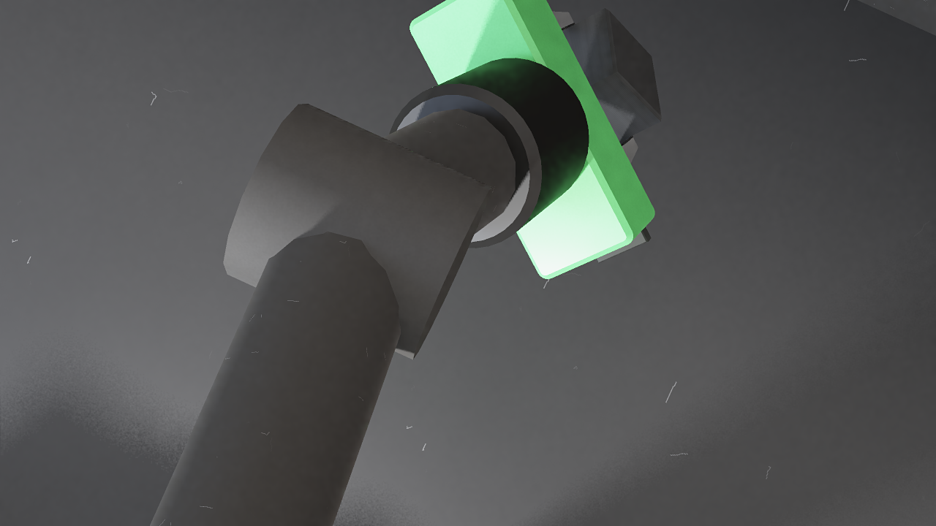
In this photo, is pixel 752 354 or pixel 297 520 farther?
pixel 752 354

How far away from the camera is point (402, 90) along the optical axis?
0.802 meters

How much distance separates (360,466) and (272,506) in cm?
50.3

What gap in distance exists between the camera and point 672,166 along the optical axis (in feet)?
2.618

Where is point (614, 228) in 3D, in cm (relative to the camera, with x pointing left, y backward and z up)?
(-5.3, -46.2, 1.2)

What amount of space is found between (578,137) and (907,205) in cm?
42.5

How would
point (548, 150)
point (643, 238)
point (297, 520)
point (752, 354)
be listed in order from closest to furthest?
point (297, 520) → point (548, 150) → point (643, 238) → point (752, 354)

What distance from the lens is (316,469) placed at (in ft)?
0.973

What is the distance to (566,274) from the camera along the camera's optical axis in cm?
79.3

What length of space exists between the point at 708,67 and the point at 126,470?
1.433ft

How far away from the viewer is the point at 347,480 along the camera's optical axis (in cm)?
31.1

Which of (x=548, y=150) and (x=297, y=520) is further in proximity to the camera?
(x=548, y=150)

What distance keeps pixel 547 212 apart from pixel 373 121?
13.76 inches

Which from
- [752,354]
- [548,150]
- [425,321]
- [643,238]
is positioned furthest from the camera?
[752,354]

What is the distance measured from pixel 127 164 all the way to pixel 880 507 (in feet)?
1.666

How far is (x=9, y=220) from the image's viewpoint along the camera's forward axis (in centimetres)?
79.6

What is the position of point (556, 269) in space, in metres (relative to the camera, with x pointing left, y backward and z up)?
(-0.033, -0.475, -0.003)

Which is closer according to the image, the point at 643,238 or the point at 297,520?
the point at 297,520

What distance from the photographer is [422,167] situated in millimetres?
341

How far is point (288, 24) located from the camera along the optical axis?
806 millimetres

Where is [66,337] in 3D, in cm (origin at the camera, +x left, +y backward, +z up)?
(24.7, -79.1, -4.6)

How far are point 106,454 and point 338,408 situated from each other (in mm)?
522

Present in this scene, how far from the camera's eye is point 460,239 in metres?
0.329
